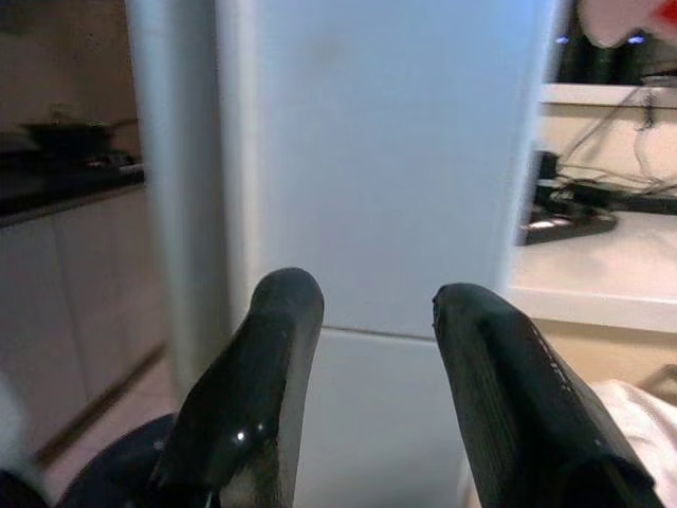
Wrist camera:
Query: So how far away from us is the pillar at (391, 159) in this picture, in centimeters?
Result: 23.4 centimeters
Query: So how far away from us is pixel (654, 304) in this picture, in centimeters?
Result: 47.7 centimeters
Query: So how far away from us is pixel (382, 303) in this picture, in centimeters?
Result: 26.8 centimeters
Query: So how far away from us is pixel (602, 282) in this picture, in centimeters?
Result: 48.1 centimeters
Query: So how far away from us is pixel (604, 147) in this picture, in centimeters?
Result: 90.0 centimeters
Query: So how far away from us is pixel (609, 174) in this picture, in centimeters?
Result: 91.2 centimeters
